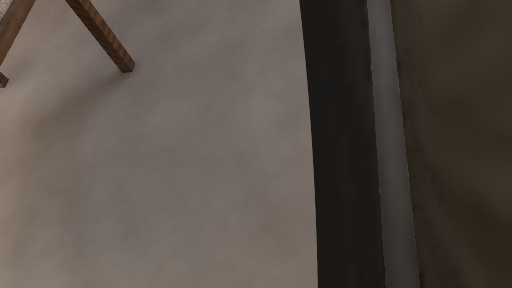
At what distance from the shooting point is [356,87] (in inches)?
3.00

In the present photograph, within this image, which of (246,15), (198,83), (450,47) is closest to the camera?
(450,47)

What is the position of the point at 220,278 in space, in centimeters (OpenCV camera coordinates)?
(-12.0, 45.6, 144.4)

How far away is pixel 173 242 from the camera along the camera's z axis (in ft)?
5.132

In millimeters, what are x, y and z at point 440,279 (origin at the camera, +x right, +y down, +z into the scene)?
(343, 252, 792)

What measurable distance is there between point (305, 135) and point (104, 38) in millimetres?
1035

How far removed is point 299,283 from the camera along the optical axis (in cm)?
136.4

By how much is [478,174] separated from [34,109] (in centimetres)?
223.0

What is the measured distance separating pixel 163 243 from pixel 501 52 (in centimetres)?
142.1

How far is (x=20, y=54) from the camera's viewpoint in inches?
98.00

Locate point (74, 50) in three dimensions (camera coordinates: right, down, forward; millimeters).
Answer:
(-1008, -519, 2367)

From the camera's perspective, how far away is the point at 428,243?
0.962m

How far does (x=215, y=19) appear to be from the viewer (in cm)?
218.1

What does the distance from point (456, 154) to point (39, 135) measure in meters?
2.009

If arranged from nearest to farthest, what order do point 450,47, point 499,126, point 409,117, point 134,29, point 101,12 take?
point 499,126 < point 450,47 < point 409,117 < point 134,29 < point 101,12

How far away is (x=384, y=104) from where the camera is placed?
163.7 cm

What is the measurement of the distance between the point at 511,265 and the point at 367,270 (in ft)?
1.102

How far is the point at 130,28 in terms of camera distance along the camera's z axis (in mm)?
2336

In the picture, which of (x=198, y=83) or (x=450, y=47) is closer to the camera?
(x=450, y=47)

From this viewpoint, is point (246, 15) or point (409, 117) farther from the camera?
point (246, 15)

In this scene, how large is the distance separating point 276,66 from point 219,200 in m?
0.667

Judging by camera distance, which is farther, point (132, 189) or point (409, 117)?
point (132, 189)

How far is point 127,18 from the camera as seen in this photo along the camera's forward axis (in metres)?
2.394
